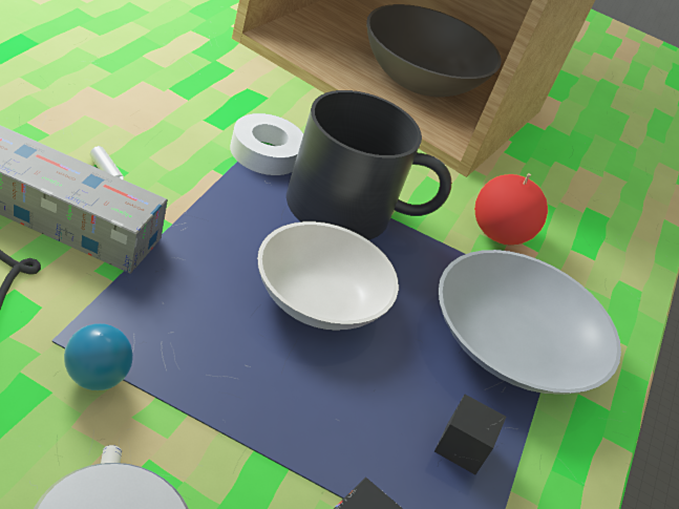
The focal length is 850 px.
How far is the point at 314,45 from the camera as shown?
2.902 ft

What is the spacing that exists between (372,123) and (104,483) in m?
0.42

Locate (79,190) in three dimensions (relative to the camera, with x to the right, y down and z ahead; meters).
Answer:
(-0.178, -0.044, 0.578)

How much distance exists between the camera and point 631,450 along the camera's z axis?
23.37 inches

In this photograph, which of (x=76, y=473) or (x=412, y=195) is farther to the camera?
(x=412, y=195)

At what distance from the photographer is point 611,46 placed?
1.12 meters

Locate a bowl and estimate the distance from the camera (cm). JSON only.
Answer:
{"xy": [326, 275], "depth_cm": 63.5}

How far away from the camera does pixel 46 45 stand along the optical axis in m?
0.77

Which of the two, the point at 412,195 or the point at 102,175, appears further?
the point at 412,195

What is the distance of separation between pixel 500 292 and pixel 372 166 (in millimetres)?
146

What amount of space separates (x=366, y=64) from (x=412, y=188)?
0.623 feet

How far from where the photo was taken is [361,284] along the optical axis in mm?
631

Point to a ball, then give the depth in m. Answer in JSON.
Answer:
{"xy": [98, 357], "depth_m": 0.483}

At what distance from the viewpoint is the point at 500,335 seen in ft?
2.09

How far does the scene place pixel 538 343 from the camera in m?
0.64

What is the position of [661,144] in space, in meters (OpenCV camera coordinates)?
(0.359, -0.123, 0.954)

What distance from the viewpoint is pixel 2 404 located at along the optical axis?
48.5cm

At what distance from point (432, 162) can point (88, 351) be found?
0.31 metres

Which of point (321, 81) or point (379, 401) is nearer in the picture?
point (379, 401)
